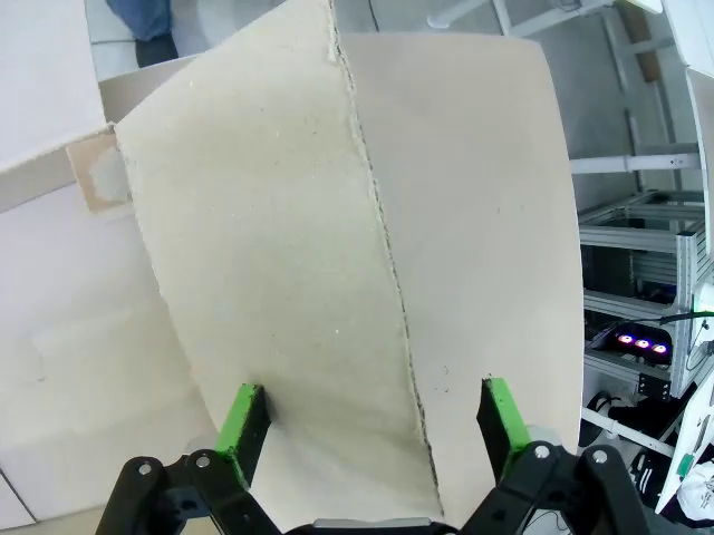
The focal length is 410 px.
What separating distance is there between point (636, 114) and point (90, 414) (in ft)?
8.718

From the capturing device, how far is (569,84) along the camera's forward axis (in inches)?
61.56

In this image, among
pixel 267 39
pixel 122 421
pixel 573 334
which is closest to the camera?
pixel 267 39

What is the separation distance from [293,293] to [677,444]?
5.094ft

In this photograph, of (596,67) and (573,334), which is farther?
(596,67)

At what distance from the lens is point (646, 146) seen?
193.7 cm

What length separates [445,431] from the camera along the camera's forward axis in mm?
386

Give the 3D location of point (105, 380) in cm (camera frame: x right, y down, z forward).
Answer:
(-18.9, 7.7, 24.9)

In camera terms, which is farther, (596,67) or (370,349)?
(596,67)

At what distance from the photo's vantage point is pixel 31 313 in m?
0.219

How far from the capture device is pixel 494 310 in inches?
15.20

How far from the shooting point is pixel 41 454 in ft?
0.749

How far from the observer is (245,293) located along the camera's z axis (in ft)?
0.419

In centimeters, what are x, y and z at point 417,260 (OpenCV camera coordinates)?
(4.7, -1.3, 34.1)

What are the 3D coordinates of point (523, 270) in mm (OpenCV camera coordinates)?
(166, -6, 396)

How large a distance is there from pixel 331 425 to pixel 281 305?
0.042 meters

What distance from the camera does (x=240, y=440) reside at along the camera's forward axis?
109mm

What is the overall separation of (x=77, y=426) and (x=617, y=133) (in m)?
2.364

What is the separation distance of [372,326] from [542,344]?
1.278ft

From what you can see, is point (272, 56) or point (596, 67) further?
point (596, 67)

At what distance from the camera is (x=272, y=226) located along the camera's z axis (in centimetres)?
11.1

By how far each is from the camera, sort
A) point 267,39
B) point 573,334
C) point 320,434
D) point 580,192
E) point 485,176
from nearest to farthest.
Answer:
point 267,39
point 320,434
point 485,176
point 573,334
point 580,192

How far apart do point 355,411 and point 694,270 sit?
4.664 feet
